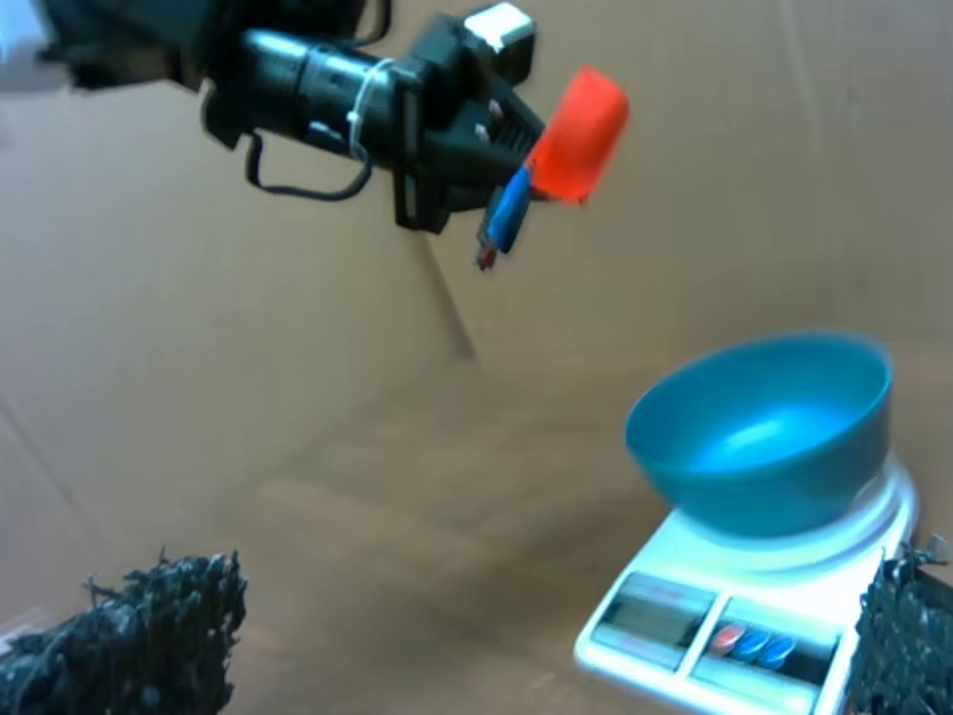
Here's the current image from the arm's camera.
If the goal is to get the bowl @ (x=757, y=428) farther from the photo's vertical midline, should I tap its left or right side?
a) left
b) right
a

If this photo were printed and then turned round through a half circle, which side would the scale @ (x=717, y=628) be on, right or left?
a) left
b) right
a

